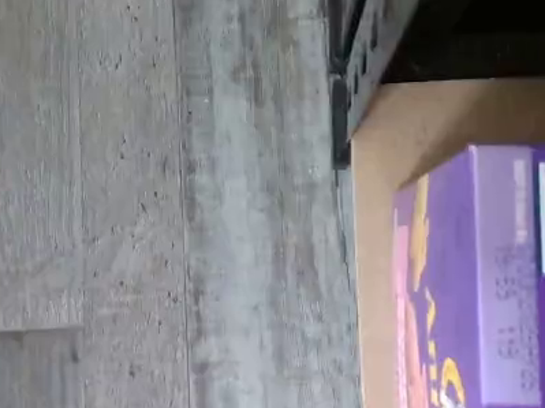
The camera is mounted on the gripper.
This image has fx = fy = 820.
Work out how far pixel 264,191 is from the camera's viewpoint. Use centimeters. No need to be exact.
46
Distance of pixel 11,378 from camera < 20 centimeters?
Nope.
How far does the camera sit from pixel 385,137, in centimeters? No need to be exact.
39
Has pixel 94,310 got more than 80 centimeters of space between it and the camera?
Nope.
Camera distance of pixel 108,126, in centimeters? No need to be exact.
46
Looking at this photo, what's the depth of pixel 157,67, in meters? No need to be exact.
0.47
